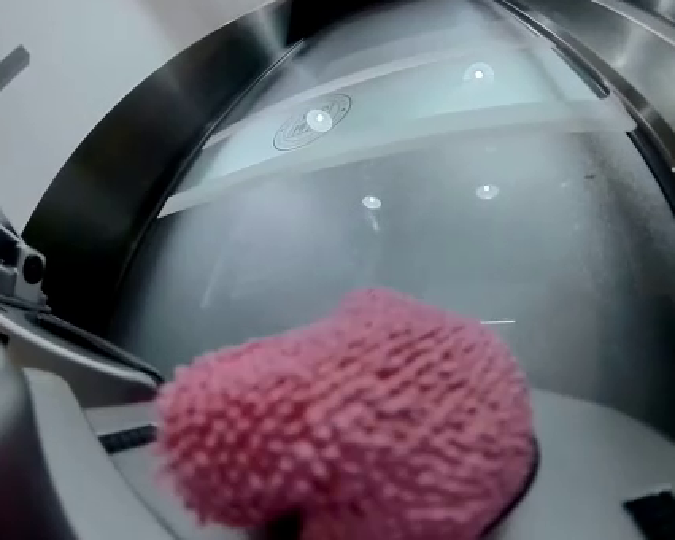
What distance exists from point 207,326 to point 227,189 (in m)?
0.20

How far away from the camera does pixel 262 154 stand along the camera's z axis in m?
0.32

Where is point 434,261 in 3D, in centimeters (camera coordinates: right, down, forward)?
(5.8, -0.5, 13.5)

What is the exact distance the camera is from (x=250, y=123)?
43.4 centimetres

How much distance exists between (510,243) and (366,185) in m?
0.12

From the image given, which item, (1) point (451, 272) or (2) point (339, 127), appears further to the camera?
(2) point (339, 127)

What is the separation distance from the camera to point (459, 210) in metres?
0.14

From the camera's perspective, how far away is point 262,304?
0.640 feet

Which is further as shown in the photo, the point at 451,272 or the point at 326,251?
the point at 326,251

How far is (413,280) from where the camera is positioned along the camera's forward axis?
0.453 ft

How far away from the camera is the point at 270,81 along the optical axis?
55.7cm

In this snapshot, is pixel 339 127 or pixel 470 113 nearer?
pixel 470 113

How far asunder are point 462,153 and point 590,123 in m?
0.11

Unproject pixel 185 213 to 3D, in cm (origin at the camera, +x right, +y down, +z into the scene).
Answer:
(-25.6, -8.6, 37.5)

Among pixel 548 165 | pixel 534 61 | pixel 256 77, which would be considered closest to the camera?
pixel 548 165

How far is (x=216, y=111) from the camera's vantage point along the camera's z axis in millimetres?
624

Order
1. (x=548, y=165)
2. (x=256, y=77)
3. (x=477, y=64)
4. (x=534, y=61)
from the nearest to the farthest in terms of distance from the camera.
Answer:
(x=548, y=165) → (x=534, y=61) → (x=477, y=64) → (x=256, y=77)

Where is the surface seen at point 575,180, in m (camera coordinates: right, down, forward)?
(0.149, -0.055, 0.098)

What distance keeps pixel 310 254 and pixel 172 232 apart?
31.5 centimetres

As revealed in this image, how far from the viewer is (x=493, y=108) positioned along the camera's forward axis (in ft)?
0.50

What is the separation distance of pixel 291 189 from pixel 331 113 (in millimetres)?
137

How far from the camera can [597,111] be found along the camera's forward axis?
0.313ft

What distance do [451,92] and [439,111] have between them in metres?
0.04
